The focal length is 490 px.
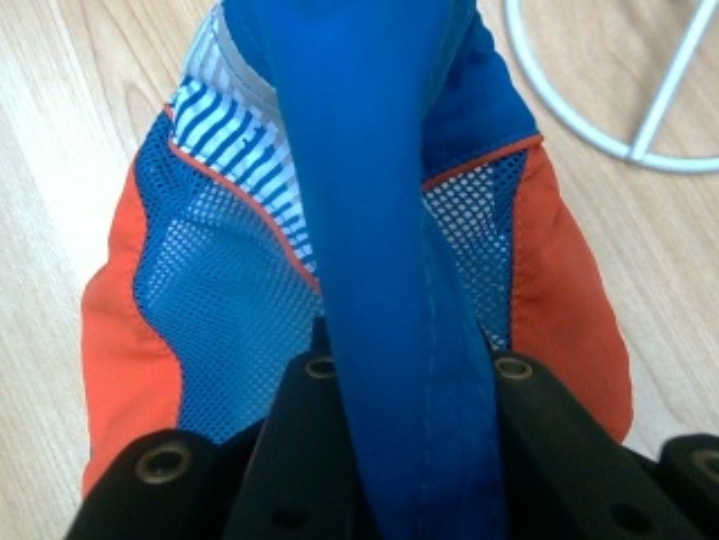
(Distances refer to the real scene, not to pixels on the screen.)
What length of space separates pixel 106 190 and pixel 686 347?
9.10 inches

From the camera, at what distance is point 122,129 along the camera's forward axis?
184 mm

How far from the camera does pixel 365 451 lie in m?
0.07

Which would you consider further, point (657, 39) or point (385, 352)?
point (657, 39)

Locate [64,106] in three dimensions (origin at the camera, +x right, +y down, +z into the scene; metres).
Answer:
(-0.115, -0.063, 0.184)

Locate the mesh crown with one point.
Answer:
[214, 304]

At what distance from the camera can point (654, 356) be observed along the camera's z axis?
19.2 centimetres

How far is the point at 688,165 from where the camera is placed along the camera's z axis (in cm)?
19.7

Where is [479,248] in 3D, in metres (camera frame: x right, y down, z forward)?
(0.029, -0.005, 0.121)

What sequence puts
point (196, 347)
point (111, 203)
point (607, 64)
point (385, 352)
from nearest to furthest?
point (385, 352)
point (196, 347)
point (111, 203)
point (607, 64)

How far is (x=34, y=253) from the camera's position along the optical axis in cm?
17.7

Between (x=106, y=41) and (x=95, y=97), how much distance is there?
24 mm

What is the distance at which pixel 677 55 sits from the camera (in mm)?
185

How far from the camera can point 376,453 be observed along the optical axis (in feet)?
0.21

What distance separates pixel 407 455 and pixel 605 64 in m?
0.20

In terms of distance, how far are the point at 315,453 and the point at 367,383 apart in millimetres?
11

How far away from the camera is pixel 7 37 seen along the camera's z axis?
185mm

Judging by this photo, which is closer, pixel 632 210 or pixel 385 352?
pixel 385 352
